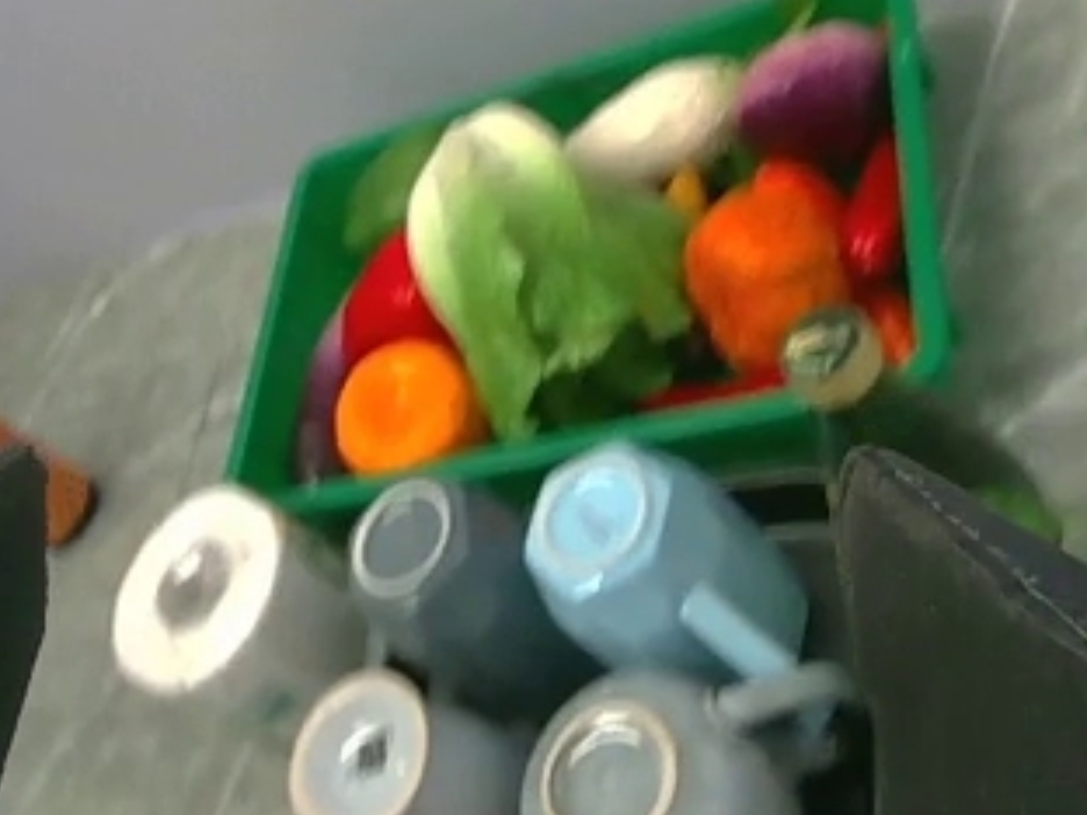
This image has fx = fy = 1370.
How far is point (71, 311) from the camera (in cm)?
100.7
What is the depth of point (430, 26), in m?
0.775
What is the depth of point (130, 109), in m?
0.872
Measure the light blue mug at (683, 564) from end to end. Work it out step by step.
Actual size ≈ 10.8 cm
Edges: (529, 543), (798, 580)
Apparent size = √((798 - 529)² + (580 - 543)²) = 272 px
